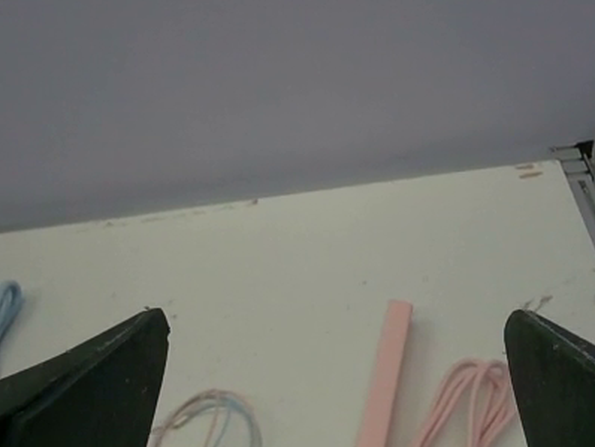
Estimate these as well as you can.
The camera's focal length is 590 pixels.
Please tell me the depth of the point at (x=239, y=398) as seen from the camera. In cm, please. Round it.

65cm.

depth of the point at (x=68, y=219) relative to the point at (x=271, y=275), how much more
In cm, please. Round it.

20cm.

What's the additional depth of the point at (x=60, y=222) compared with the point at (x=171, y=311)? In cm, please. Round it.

21cm.

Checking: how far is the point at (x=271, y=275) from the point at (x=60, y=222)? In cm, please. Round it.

41cm.

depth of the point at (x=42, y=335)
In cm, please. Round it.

79cm.

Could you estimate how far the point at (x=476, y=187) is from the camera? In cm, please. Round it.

81cm.

